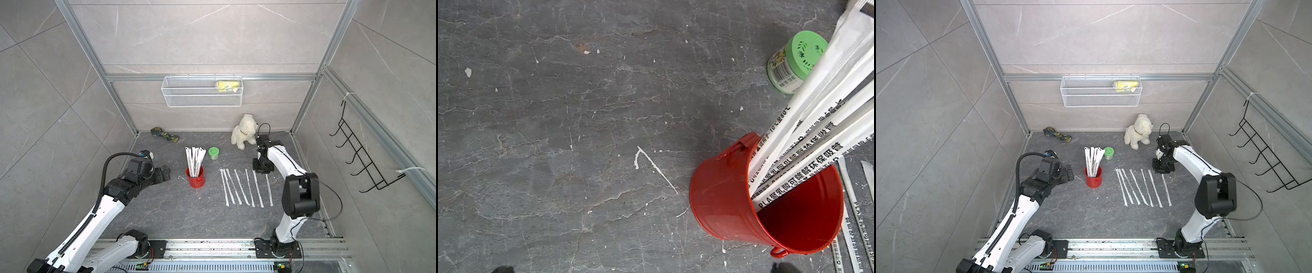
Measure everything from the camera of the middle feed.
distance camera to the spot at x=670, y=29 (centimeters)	36.7
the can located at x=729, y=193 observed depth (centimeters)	23.8
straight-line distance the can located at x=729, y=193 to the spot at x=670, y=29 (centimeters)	22.8
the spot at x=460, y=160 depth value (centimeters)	25.8
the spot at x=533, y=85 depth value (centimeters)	29.6
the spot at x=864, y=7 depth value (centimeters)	15.6
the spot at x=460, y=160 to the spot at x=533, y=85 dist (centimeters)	10.2
